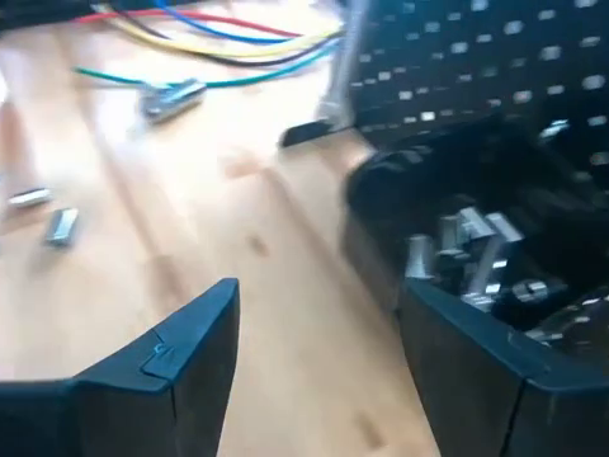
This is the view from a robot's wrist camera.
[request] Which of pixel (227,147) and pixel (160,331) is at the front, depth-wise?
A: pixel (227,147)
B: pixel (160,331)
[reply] B: pixel (160,331)
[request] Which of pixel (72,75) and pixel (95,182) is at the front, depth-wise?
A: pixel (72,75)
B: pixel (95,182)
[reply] B: pixel (95,182)
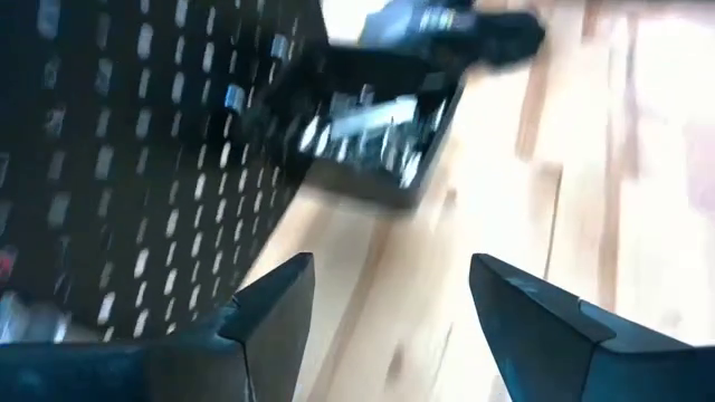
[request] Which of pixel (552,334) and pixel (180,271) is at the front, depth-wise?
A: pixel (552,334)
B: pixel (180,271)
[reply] A: pixel (552,334)
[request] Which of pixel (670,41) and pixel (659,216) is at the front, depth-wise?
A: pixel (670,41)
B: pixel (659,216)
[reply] B: pixel (659,216)
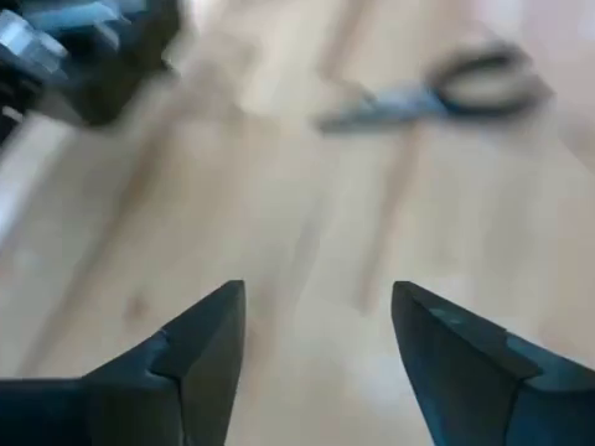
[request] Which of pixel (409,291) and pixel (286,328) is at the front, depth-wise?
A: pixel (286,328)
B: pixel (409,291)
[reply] B: pixel (409,291)
